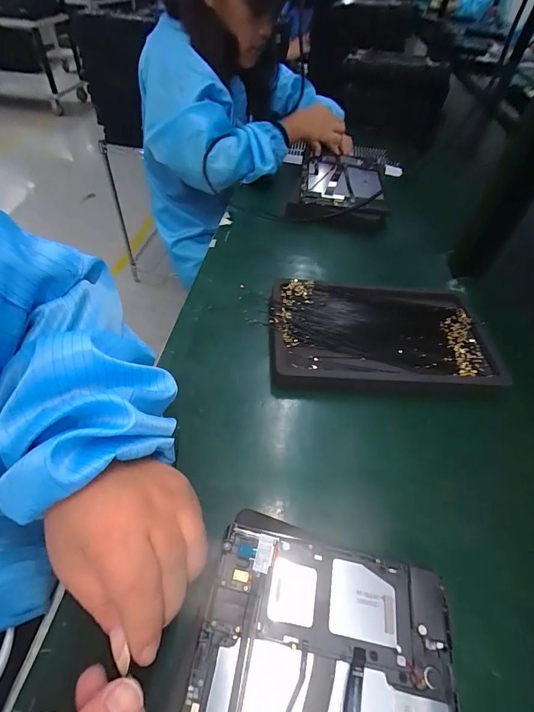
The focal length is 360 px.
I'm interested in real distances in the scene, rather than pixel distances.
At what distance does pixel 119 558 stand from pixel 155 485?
4.2cm

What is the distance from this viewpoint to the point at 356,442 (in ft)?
1.10

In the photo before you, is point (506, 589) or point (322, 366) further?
point (322, 366)

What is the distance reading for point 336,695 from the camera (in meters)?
0.20

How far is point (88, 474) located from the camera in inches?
7.38

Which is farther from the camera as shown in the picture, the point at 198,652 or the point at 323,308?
the point at 323,308

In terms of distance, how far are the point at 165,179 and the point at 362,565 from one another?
2.714 feet

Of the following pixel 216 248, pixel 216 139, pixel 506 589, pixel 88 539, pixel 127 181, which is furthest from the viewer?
pixel 127 181

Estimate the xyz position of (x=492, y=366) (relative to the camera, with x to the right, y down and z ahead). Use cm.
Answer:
(24.6, 1.1, 39.5)

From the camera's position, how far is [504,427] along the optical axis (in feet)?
1.16

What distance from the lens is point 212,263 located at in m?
0.51

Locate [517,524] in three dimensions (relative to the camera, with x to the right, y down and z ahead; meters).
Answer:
(0.214, 0.144, 0.310)

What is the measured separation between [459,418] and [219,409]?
0.23m

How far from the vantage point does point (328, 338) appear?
40.4 centimetres

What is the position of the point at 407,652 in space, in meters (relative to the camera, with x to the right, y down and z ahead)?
(0.084, 0.177, 0.217)

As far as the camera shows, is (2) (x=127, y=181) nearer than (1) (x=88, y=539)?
No

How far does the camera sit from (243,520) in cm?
26.3

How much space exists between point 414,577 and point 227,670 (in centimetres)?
13.0

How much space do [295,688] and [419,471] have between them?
0.613 ft

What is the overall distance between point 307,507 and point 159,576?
5.72 inches

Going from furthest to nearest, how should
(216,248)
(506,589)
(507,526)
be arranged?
(216,248) → (507,526) → (506,589)

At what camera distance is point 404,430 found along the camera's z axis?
34.3 cm

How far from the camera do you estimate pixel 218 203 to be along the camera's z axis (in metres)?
0.78
